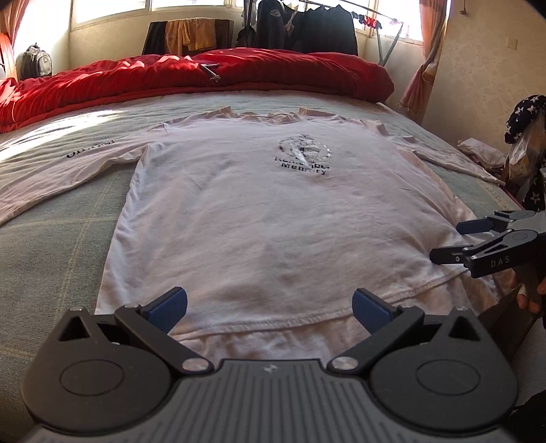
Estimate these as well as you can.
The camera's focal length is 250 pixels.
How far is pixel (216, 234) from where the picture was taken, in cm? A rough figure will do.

Approx. 21 cm

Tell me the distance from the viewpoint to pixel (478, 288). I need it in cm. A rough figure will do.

Approx. 20 cm

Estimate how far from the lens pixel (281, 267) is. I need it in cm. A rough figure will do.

Approx. 19 cm

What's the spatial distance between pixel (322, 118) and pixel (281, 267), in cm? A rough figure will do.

Approx. 45 cm

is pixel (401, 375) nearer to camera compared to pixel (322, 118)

Yes

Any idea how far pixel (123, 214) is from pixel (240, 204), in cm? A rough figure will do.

Approx. 12 cm

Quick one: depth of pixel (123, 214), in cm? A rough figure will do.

Approx. 21 cm

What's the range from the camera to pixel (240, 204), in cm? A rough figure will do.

Approx. 25 cm

